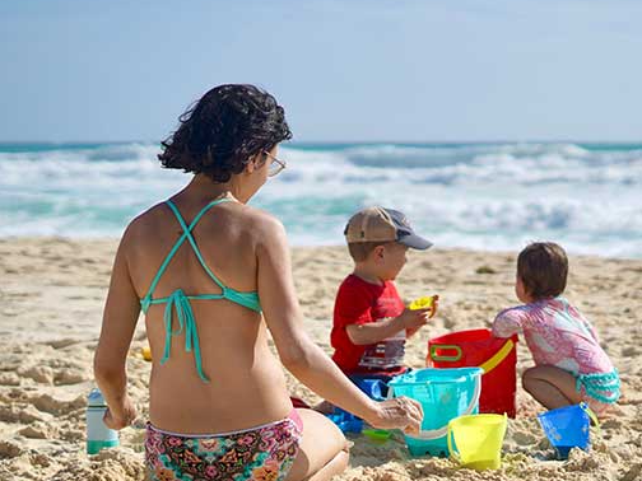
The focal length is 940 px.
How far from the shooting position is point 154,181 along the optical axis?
23.6 metres

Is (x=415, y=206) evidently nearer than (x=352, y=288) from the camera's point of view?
No

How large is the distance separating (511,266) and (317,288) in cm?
251

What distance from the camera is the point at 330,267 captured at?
914 cm

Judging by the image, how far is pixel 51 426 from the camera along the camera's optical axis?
4.01 metres

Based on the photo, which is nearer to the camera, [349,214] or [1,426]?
[1,426]

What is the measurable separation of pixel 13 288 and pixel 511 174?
16455 mm

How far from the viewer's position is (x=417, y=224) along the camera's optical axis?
15.5m

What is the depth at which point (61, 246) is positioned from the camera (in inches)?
435

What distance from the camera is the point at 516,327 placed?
3.85 meters

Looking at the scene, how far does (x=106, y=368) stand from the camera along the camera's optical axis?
9.03 feet

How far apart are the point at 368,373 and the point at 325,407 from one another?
23 cm

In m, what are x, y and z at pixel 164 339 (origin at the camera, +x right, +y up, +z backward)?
(-0.43, -0.28, -2.65)

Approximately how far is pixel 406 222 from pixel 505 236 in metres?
10.1

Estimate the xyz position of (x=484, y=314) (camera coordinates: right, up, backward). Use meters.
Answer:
(1.15, -0.52, -6.48)

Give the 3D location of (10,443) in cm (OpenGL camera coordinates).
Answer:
(-120, -79, -372)

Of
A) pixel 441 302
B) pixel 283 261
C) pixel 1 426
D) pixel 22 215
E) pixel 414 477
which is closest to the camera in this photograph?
pixel 283 261

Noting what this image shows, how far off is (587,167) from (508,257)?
13.1 m

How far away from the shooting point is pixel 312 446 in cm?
290

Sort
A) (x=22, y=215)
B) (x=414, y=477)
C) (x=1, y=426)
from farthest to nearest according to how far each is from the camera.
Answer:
(x=22, y=215) → (x=1, y=426) → (x=414, y=477)

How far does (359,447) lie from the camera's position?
12.1ft

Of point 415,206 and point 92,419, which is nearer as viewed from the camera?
point 92,419

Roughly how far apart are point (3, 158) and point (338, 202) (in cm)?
1359
